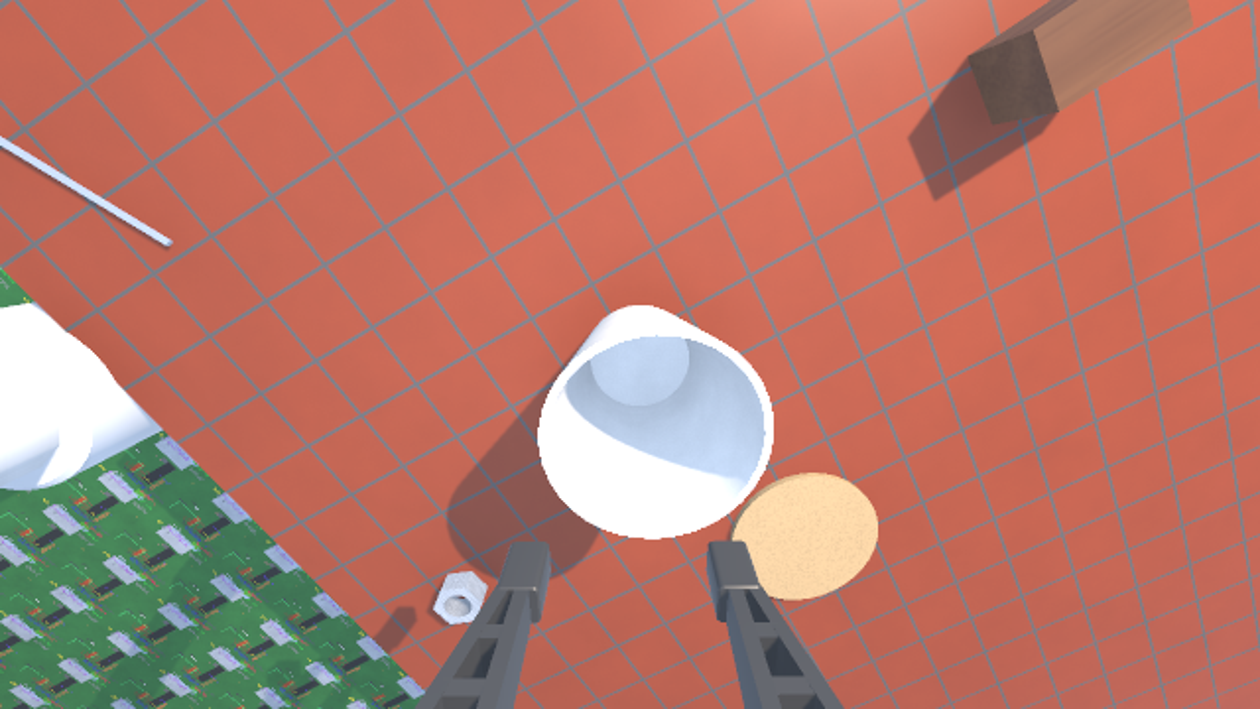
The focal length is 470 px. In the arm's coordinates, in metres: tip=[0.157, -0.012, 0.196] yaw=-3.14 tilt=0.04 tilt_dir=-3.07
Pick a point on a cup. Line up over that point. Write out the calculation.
Cup: at (654, 426)
Spot straight below the gripper: (617, 384)
Gap right in the picture: about 0.018 m
Gap up in the picture: about -0.015 m
Picture right, in the arm's axes = (cos(yaw), sin(yaw)) = (cos(-3.14), sin(-3.14)) = (-1.000, -0.002)
Picture up, in the arm's axes = (-sin(yaw), cos(yaw)) = (0.002, -1.000)
Move = gap right * picture right + gap up * picture up = 0.018 * (-1.000, -0.002) + (-0.015) * (0.002, -1.000) = (-0.018, 0.015) m
Target = tip + move = (0.157, -0.012) + (-0.018, 0.015) = (0.139, 0.003) m
Distance to move = sqrt((-0.018)^2 + 0.015^2) = 0.023 m
Already lined up (within 0.02 m)? 0.023 >= 0.02, so no
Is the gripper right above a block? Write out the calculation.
Block: at (1070, 52)
Spot straight below the gripper: (617, 384)
Gap right in the picture: about 0.179 m
Gap up in the picture: about 0.149 m
Picture right, in the arm's axes = (cos(yaw), sin(yaw)) = (cos(-3.14), sin(-3.14)) = (-1.000, -0.002)
Picture up, in the arm's axes = (-sin(yaw), cos(yaw)) = (0.002, -1.000)
Move = gap right * picture right + gap up * picture up = 0.179 * (-1.000, -0.002) + 0.149 * (0.002, -1.000) = (-0.179, -0.149) m
Target = tip + move = (0.157, -0.012) + (-0.179, -0.149) = (-0.022, -0.161) m
Distance to move = sqrt((-0.179)^2 + (-0.149)^2) = 0.233 m
Lined up (within 0.02 m)? 0.233 >= 0.02, so no
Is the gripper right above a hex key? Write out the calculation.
Hex key: at (83, 192)
Spot straight below the gripper: (617, 384)
Gap right in the picture: about -0.240 m
Gap up in the picture: about 0.098 m
Picture right, in the arm's axes = (cos(yaw), sin(yaw)) = (cos(-3.14), sin(-3.14)) = (-1.000, -0.002)
Picture up, in the arm's axes = (-sin(yaw), cos(yaw)) = (0.002, -1.000)
Move = gap right * picture right + gap up * picture up = -0.240 * (-1.000, -0.002) + 0.098 * (0.002, -1.000) = (0.240, -0.098) m
Target = tip + move = (0.157, -0.012) + (0.240, -0.098) = (0.397, -0.110) m
Distance to move = sqrt(0.240^2 + (-0.098)^2) = 0.259 m
Lined up (within 0.02 m)? 0.259 >= 0.02, so no
